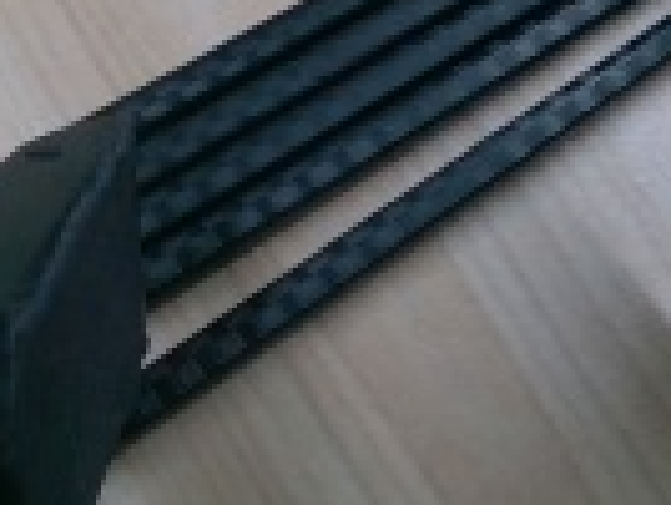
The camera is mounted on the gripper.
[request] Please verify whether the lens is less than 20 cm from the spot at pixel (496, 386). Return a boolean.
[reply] True
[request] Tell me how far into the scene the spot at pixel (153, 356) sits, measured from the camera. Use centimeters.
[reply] 11.7 cm
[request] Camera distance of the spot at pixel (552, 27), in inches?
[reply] 4.9 in
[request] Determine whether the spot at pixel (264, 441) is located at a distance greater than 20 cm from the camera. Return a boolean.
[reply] False
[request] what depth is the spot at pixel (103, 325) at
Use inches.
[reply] 3.3 in
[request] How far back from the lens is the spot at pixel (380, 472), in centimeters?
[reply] 11.3 cm
